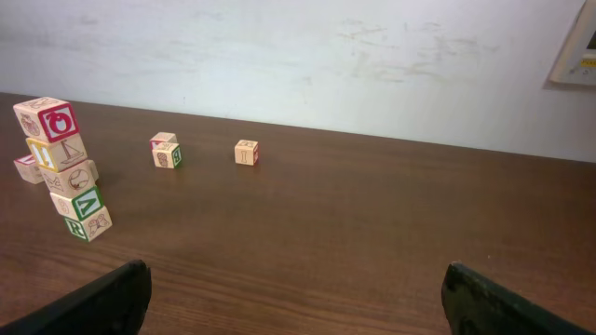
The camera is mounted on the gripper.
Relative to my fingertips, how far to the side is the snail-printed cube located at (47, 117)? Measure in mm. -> 217 mm to the left
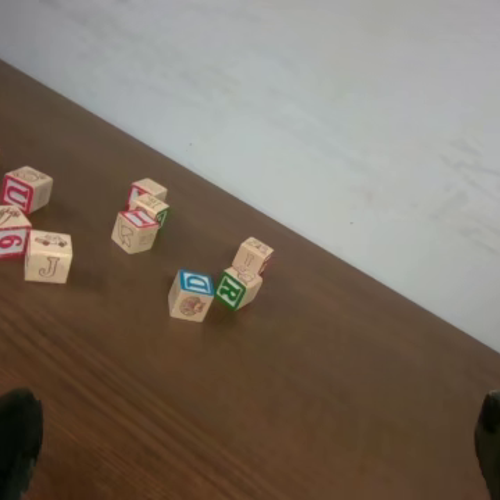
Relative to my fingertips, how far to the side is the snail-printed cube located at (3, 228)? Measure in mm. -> 197 mm to the left
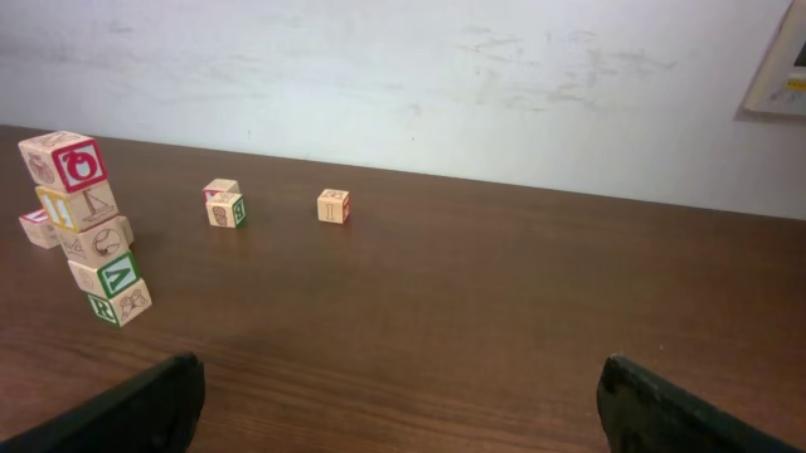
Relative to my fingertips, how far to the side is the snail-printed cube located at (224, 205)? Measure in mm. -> 196 mm to the left
